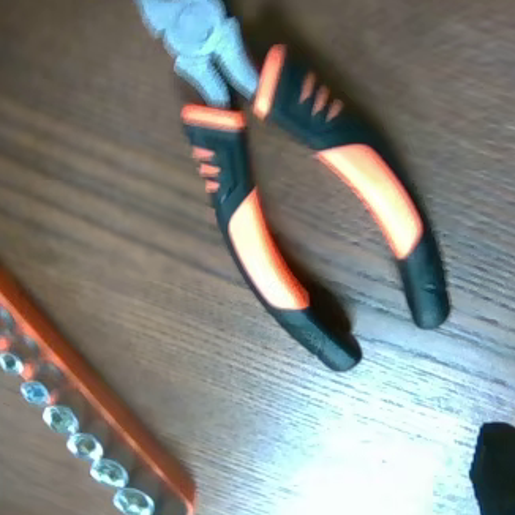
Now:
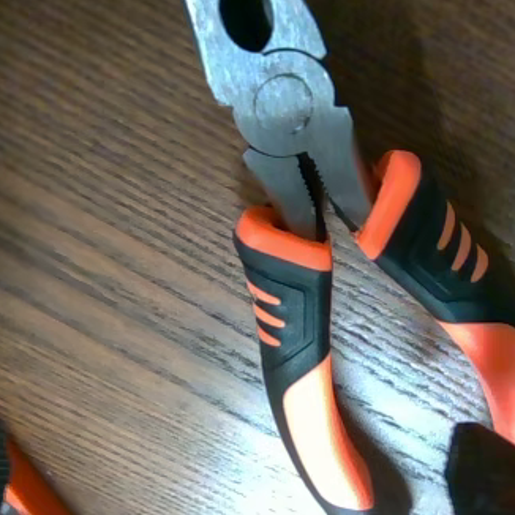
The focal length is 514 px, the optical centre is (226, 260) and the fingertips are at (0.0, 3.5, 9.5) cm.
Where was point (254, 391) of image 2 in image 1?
[220, 249]
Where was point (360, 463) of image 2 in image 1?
[295, 276]
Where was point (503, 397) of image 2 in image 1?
[374, 202]
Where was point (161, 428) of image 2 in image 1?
[159, 292]
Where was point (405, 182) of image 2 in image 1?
[276, 60]
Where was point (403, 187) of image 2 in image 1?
[275, 63]
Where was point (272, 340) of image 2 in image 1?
[213, 184]
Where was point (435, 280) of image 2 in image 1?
[308, 122]
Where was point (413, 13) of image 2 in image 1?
out of view
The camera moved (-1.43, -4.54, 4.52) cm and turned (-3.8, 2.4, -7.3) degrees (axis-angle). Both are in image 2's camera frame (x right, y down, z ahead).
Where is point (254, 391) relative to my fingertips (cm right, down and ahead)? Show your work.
Match in image 1: (220, 249)
Lens distortion: small
With the camera's turn undone = (220, 249) rotated by (3.8, -2.4, 7.3) degrees = (202, 213)
Disparity in y = 213 - 391 = -178 px
Pixels from centre = 213 - 260 = -47 px
Depth = (focal length * move down - pixels from centre * move ahead) / disparity = (514 * (-4.54) - (-47) * 4.52) / (-178) = (-2333.56 - (-212.44)) / (-178) = -2121.12 / (-178) = 11.9 cm
Right of the camera = (x - centre x) * depth / focal length = (254 - 226) * 11.9 / 514 = 0.6 cm
Down from the camera = (y - centre y) * depth / focal length = (391 - 260) * 11.9 / 514 = 3.0 cm
From the fingertips = (right, down, depth) - fingertips = (0.6, 3.0, 11.9) - (0.0, 3.5, 9.5) = (0.6, -0.5, 2.4) cm
Between the fingers? no
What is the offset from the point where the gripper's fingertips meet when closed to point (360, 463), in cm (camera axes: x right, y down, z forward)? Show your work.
Match in image 1: (295, 276)
Lens distortion: small
With the camera's turn undone = (295, 276) rotated by (3.8, -2.4, 7.3) degrees = (273, 249)
Disparity in y = 249 - 463 = -214 px
Pixels from centre = 249 - 260 = -11 px
Depth = (focal length * move down - pixels from centre * move ahead) / disparity = (514 * (-4.54) - (-11) * 4.52) / (-214) = (-2333.56 - (-49.72)) / (-214) = -2283.84 / (-214) = 10.7 cm
Right of the camera = (x - centre x) * depth / focal length = (360 - 226) * 10.7 / 514 = 2.8 cm
Down from the camera = (y - centre y) * depth / focal length = (463 - 260) * 10.7 / 514 = 4.2 cm
From the fingertips = (right, down, depth) - fingertips = (2.8, 4.2, 10.7) - (0.0, 3.5, 9.5) = (2.8, 0.7, 1.2) cm
Between the fingers? maybe
